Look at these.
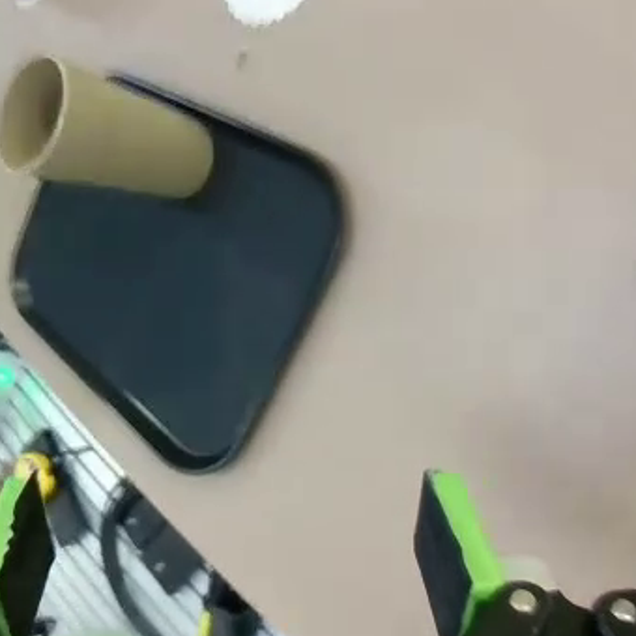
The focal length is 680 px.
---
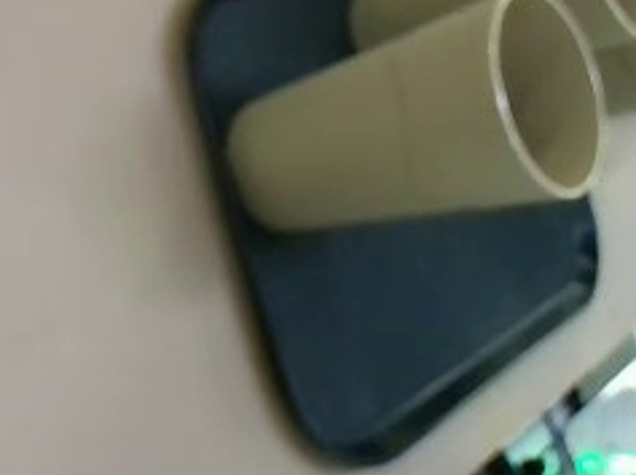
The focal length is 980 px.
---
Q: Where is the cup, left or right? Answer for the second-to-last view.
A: Left
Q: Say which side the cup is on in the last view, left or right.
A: Right
